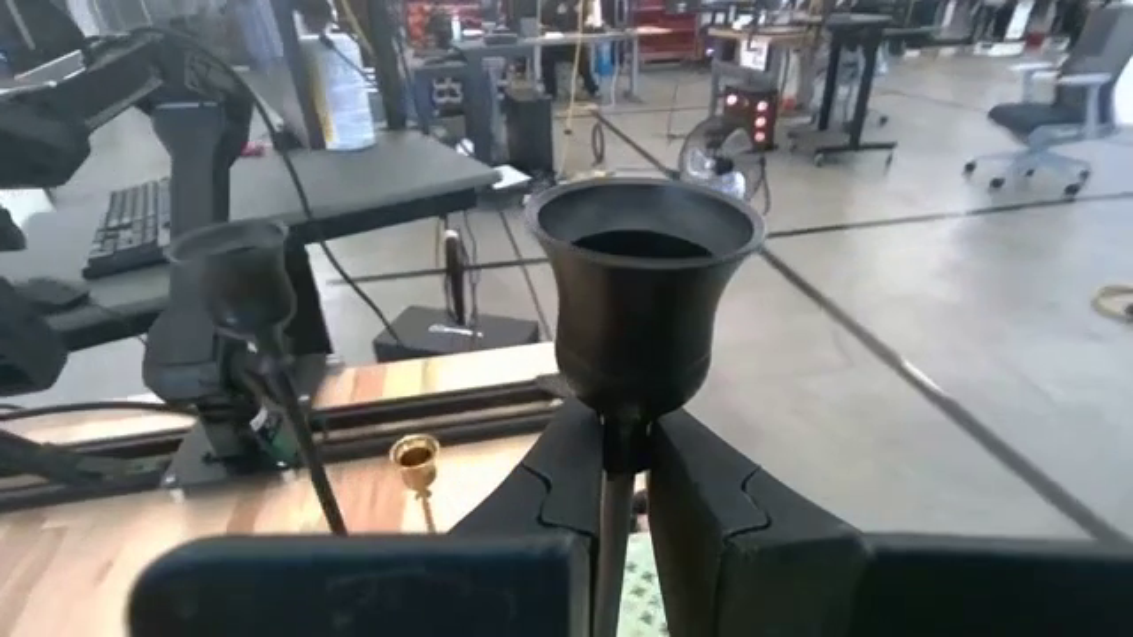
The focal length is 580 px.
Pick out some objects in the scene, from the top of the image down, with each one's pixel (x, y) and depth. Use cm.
- black box: [753, 103]; 402.7 cm
- gray office chair: [1082, 107]; 318.5 cm
- black box: [528, 112]; 372.7 cm
- small fan: [719, 153]; 330.4 cm
- black box: [422, 331]; 203.1 cm
- gold goblet: [415, 457]; 39.7 cm

